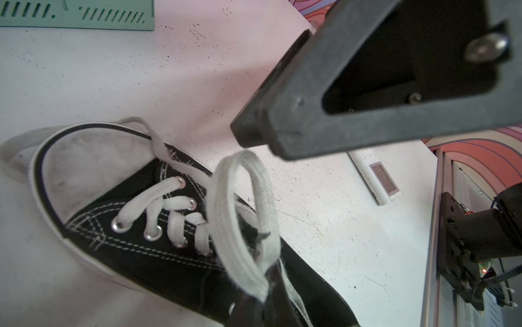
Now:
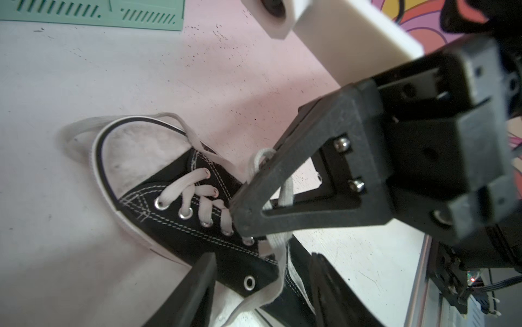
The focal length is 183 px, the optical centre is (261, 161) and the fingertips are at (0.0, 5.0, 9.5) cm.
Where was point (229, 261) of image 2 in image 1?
[209, 287]
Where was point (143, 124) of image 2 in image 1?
[99, 131]
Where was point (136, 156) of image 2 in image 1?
[87, 169]
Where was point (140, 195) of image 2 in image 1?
[92, 216]
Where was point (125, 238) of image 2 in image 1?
[81, 271]
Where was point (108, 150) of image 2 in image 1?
[50, 165]
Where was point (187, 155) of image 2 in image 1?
[155, 163]
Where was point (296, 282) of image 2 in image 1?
[294, 301]
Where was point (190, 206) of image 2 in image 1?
[157, 224]
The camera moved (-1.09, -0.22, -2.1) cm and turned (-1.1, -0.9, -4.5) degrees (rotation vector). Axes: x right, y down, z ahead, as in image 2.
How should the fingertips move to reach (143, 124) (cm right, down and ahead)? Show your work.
In image 1: (99, 131)
Lens distortion: small
With the camera's turn undone = (99, 131) rotated by (1.1, 0.9, 4.5) degrees = (106, 115)
Parallax in x = 106 − 143 = -37 px
Pixels from centre = 106 − 261 = -155 px
Depth = (focal length × move right − pixels from centre × move ahead) ÷ parallax = (183 × (-1.09) − (-155) × (-2.1)) ÷ (-37) = (-199.47 − 325.5) ÷ (-37) = -524.97 ÷ (-37) = 14.2 cm
Right of the camera ≈ -9.2 cm
Down from the camera ≈ -2.6 cm
From the fingertips = (right, down, depth) − fingertips = (-9.2, -2.6, 14.2) − (0.0, 5.0, 9.5) = (-9.2, -7.6, 4.7) cm
Is that point where the fingertips would close? no
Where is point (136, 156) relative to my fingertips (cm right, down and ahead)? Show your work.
In image 1: (87, 169)
Lens distortion: small
With the camera's turn undone = (87, 169) rotated by (1.1, 0.9, 4.5) degrees = (92, 152)
Parallax in x = 92 − 136 = -44 px
Pixels from centre = 92 − 261 = -169 px
Depth = (focal length × move right − pixels from centre × move ahead) ÷ parallax = (183 × (-1.09) − (-169) × (-2.1)) ÷ (-44) = (-199.47 − 354.9) ÷ (-44) = -554.37 ÷ (-44) = 12.6 cm
Right of the camera = (x − centre x) × depth ÷ focal length = (136 − 261) × 12.6 ÷ 183 = -8.6 cm
Down from the camera = (y − centre y) × depth ÷ focal length = (156 − 161) × 12.6 ÷ 183 = -0.3 cm
From the fingertips = (right, down, depth) − fingertips = (-8.6, -0.3, 12.6) − (0.0, 5.0, 9.5) = (-8.6, -5.3, 3.1) cm
Is that point where the fingertips would close? no
